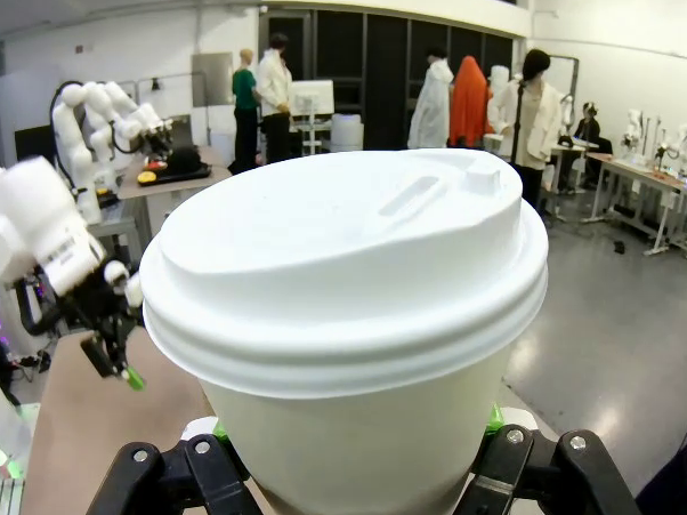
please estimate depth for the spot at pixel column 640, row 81 4792 mm
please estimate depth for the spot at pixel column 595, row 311 2676 mm
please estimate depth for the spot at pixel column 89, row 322 462 mm
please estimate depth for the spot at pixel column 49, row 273 405 mm
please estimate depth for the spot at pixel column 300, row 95 4945 mm
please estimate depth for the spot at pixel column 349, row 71 6613 mm
